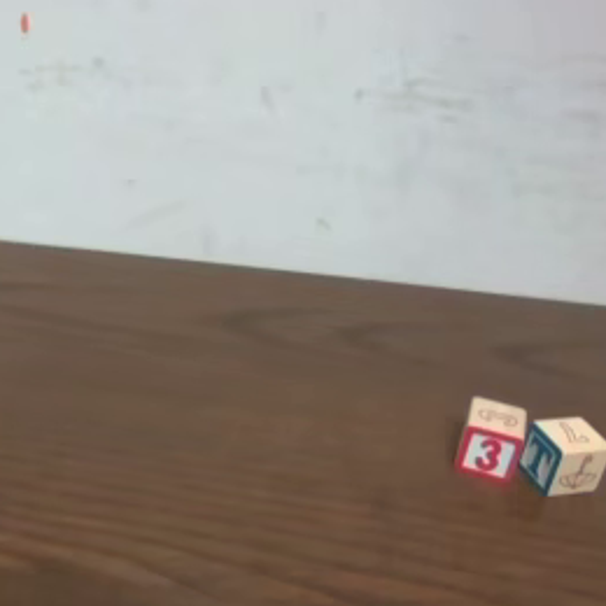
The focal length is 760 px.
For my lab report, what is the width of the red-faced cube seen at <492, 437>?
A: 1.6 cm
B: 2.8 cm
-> B
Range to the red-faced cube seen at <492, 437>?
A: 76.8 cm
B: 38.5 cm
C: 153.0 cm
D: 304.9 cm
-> B
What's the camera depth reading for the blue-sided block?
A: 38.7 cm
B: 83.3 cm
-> A
